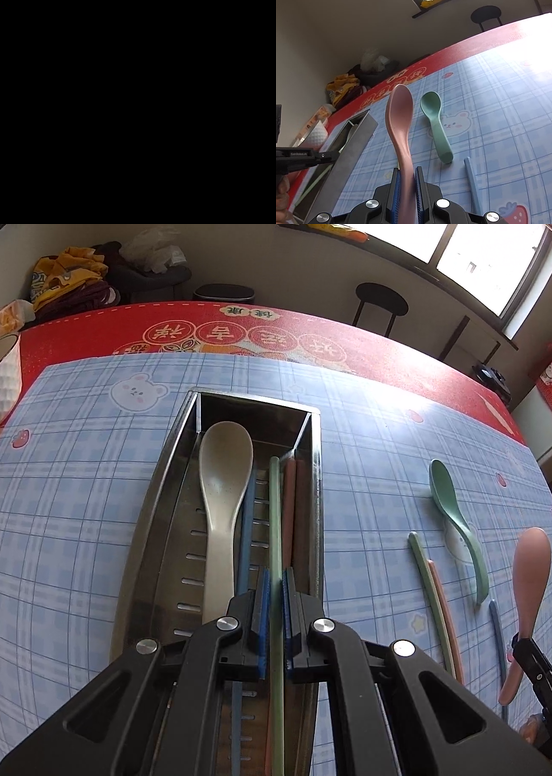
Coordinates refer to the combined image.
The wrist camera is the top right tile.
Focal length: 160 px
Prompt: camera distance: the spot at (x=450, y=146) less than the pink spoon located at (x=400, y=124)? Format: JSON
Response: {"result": false}

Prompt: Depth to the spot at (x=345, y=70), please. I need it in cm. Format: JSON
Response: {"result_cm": 136.5}

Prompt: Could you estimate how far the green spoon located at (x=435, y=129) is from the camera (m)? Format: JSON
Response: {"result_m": 0.196}

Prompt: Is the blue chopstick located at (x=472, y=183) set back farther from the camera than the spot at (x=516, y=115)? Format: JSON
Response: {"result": false}

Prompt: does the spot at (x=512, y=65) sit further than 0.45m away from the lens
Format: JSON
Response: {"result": false}

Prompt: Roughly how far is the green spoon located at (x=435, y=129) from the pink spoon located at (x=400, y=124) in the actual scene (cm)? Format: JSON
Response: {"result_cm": 7.0}

